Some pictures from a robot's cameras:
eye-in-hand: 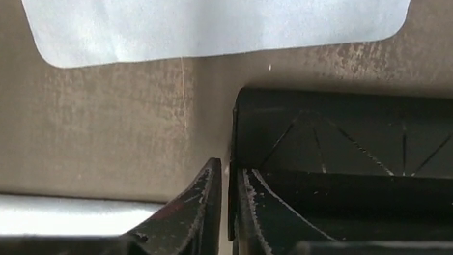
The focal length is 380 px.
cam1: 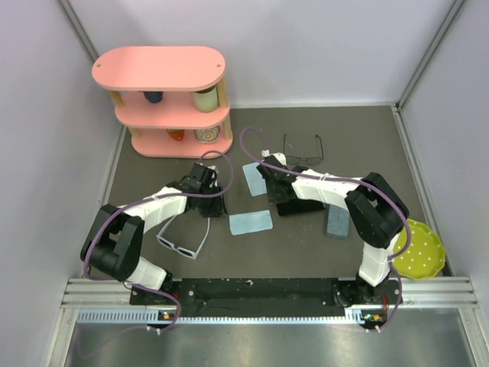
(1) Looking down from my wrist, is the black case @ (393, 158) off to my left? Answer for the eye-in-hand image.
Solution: Nope.
